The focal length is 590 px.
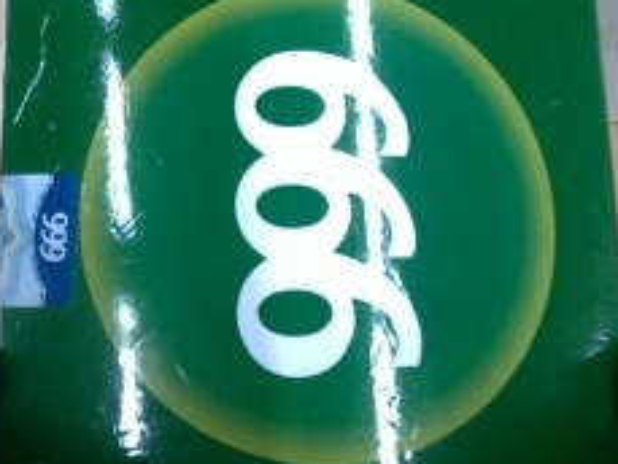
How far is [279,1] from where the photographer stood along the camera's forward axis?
0.079m

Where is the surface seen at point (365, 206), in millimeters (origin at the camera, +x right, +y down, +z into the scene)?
(7, -3, 77)

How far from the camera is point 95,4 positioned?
0.076m

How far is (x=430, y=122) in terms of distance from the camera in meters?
0.080

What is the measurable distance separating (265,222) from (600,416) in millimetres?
49

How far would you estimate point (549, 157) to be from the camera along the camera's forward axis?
3.20 inches

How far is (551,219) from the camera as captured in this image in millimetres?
80

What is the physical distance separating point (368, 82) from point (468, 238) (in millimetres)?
24

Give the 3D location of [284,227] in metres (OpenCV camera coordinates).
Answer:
(-0.003, 0.000, 0.075)

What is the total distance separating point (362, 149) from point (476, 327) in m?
0.027

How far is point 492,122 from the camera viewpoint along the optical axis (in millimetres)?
81

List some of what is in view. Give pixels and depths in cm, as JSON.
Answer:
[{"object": "green box", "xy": [306, 268], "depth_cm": 7.4}]

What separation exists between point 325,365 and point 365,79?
0.123ft

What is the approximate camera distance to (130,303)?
7.1 centimetres

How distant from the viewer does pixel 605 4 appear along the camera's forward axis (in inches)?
5.95
